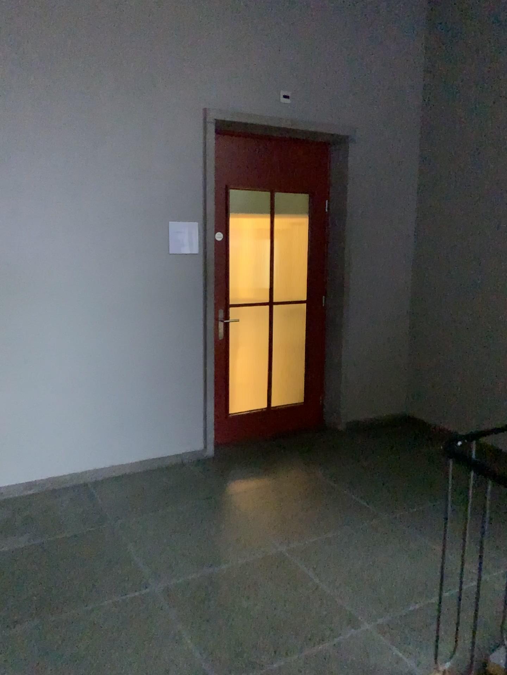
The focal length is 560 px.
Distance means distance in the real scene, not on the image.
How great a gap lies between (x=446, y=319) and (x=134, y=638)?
11.1ft

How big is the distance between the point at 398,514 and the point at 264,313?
1823mm

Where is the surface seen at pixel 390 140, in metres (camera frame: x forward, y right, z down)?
(4.58, 1.13, -1.55)

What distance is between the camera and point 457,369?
4512 millimetres

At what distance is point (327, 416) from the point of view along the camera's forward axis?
4.68 meters

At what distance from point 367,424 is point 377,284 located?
1.20 m

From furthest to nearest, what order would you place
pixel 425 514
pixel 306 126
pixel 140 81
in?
pixel 306 126, pixel 140 81, pixel 425 514

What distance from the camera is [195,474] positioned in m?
3.82

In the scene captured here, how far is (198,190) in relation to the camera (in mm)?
3830

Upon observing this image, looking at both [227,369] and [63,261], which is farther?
[227,369]

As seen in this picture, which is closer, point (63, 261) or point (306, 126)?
point (63, 261)

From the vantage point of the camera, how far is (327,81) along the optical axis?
4.21 m

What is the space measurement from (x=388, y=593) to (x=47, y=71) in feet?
10.9

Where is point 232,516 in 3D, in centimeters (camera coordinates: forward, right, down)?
(324, -12, 108)

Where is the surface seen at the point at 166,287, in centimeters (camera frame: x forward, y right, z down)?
(381, -58, -29)

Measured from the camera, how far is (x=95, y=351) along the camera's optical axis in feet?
11.9

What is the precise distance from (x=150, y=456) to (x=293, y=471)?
1.00 m

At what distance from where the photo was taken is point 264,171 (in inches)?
168

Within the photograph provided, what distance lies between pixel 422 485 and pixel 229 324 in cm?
177

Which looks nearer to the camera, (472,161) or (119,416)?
(119,416)

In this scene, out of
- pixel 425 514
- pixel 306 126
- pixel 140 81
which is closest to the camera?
pixel 425 514

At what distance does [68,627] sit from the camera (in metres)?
2.29

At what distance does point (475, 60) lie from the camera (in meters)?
4.14
